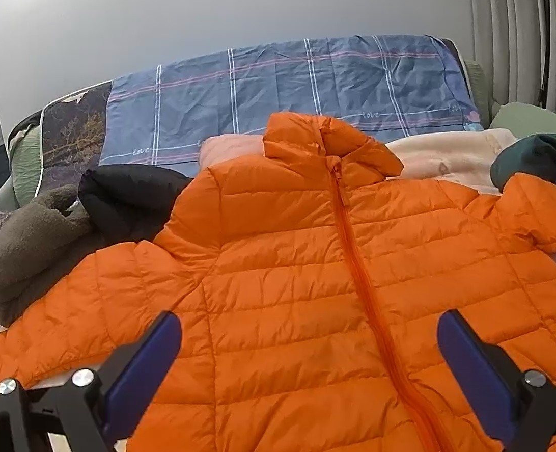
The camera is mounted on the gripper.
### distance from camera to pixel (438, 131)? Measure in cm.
About 103.1 centimeters.

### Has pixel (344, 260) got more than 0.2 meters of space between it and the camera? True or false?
true

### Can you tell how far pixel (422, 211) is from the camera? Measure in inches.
Looks like 15.2 inches.

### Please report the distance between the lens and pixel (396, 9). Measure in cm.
112.2 centimeters or so.

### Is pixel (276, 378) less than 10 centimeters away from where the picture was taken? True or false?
false

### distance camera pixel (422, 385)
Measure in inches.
7.3 inches, roughly.

